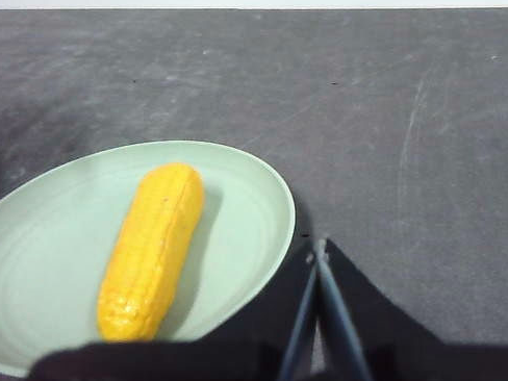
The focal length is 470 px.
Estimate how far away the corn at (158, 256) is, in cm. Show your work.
Actual size ≈ 3.8 cm
Opposite edges: (117, 242), (183, 265)
Size in pixels = √((183 - 117)² + (265 - 242)²) = 70 px
Distance from the camera = focal length × actual size / size in pixels = 470 × 3.8 / 70 = 25.5 cm
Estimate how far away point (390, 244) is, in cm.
30.6
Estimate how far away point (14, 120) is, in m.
0.463
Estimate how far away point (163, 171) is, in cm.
31.2
